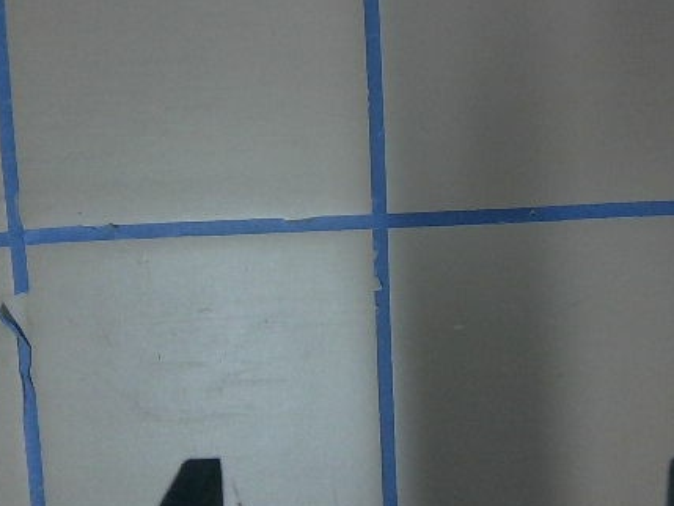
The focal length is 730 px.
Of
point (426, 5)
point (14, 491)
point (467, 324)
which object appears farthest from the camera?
point (14, 491)

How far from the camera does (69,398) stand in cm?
51.2

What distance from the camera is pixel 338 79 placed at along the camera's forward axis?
1.541ft

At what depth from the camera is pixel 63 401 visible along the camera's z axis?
20.17 inches

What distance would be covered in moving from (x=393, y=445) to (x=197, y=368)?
0.144 m

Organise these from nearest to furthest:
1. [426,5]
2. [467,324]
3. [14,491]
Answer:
1. [426,5]
2. [467,324]
3. [14,491]

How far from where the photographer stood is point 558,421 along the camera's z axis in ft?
1.632

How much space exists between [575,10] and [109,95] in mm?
309

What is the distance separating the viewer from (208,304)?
49.7cm

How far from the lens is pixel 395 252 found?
0.485 metres

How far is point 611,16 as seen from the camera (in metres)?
0.455

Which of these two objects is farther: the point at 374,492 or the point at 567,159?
the point at 374,492

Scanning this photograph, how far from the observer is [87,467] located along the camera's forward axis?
20.41 inches

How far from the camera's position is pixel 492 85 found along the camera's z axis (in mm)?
466

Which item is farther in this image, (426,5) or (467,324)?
(467,324)

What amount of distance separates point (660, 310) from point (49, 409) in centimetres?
42.0

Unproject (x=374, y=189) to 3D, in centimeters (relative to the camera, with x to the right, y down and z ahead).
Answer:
(2.5, -4.2, 48.0)

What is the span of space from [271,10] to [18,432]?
1.090 feet

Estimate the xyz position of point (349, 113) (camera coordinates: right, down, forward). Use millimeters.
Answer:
(8, -91, 473)

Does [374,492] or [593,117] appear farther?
[374,492]

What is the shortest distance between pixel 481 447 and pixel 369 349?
4.05 inches

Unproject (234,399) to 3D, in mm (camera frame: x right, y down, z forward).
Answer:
(-69, 99, 506)

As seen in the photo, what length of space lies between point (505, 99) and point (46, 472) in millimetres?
401
